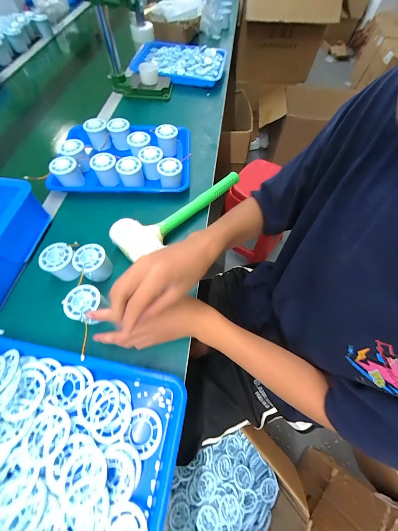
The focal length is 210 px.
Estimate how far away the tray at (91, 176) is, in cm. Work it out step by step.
Endpoints: (47, 178), (190, 177)
Actual size ≈ 37.1 cm
Size in the image = √((190 − 47)² + (178 − 177)²) = 143 px
Distance = focal length × actual size ÷ size in the image = 210 × 37.1 ÷ 143 = 54.5 cm
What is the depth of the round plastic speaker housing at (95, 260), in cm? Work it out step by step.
Endpoints: (72, 264), (112, 264)
Actual size ≈ 7.6 cm
Size in the image = 112 − 72 = 40 px
Distance = focal length × actual size ÷ size in the image = 210 × 7.6 ÷ 40 = 39.9 cm
